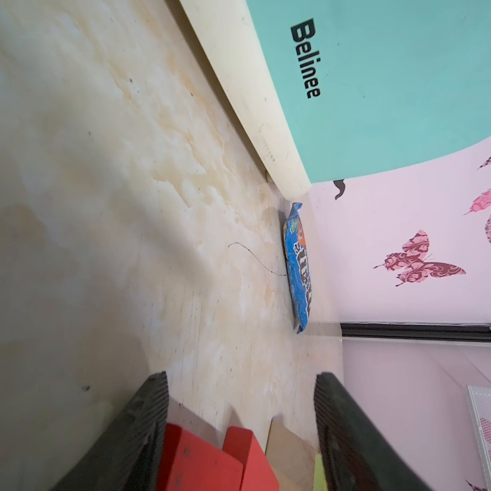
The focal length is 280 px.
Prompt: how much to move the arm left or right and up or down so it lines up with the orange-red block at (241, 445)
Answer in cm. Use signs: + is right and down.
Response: (0.2, 6.5)

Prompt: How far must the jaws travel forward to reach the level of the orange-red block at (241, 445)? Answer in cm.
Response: 1.8

